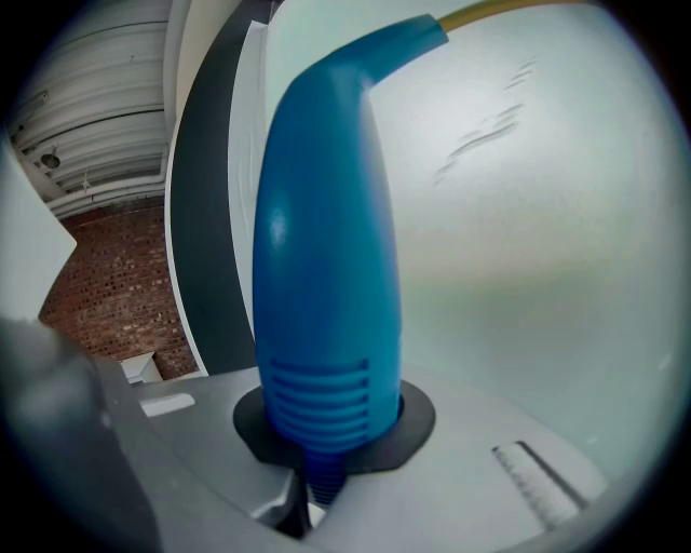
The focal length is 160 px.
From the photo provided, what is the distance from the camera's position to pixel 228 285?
0.173m

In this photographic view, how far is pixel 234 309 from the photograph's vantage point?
0.177 metres

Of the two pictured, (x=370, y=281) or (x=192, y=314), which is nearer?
(x=370, y=281)

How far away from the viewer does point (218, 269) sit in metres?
0.168

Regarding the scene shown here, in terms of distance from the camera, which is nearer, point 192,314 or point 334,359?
point 334,359

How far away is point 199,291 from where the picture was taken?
16.1cm

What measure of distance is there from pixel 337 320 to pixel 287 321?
13 millimetres

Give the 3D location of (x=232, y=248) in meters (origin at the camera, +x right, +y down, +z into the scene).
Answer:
(-0.131, -0.029, 0.172)

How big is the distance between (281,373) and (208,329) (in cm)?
19.9

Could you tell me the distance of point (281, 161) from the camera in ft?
0.131

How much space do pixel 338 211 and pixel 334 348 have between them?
0.036 m

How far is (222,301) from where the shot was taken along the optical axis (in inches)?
6.76

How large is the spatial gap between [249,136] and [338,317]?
26.9cm

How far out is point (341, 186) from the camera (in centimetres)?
3.9

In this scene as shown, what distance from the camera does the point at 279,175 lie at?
40mm

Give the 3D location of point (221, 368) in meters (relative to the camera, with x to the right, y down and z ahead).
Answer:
(-0.165, 0.131, 0.173)

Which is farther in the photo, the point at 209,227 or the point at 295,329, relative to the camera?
the point at 209,227
